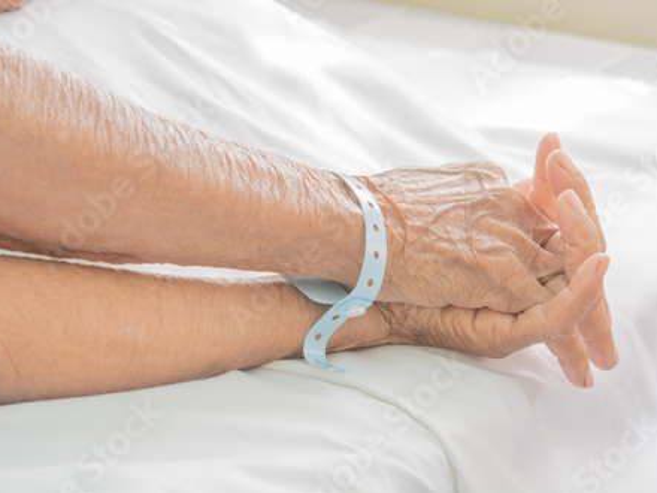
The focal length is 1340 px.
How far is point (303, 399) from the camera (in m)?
0.679
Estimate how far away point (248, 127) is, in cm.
85.3
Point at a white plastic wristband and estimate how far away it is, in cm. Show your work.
Pixel: (338, 292)
Edge pixels: (312, 365), (377, 202)
Size in pixels = sqrt((377 - 312)^2 + (365 - 202)^2) = 175 px
Real size: about 9.3 cm
Depth = focal length * real size / size in pixels = 1340 * 9.3 / 175 = 71.2 cm
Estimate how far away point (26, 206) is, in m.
0.633
